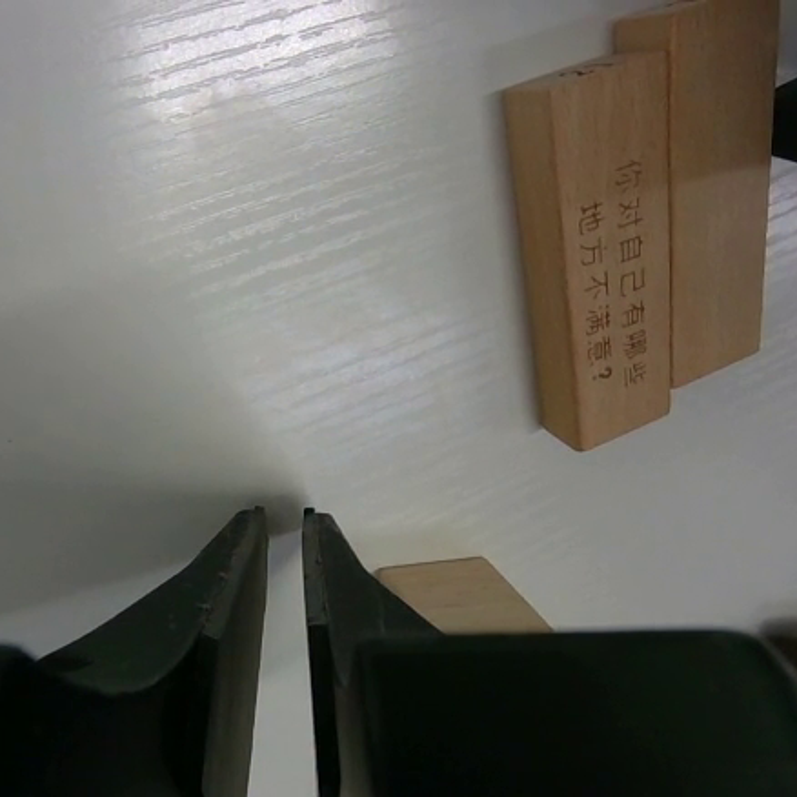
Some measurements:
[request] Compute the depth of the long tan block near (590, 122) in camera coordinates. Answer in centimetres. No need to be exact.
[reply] 12 cm
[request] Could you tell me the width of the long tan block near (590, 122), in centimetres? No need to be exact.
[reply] 3 cm
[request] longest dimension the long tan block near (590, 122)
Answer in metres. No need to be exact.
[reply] 0.07 m
